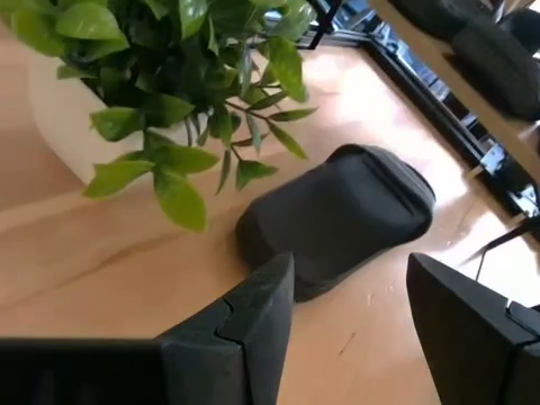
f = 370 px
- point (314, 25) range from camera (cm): 51.8
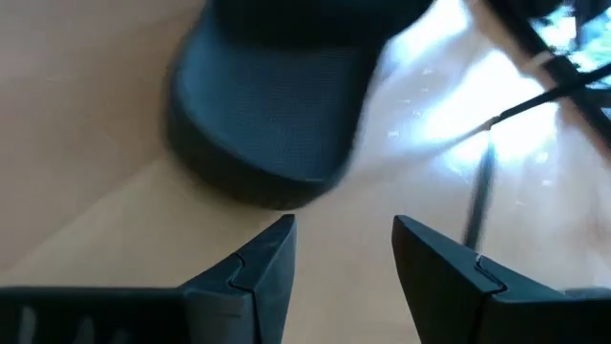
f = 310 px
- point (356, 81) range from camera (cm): 16.2
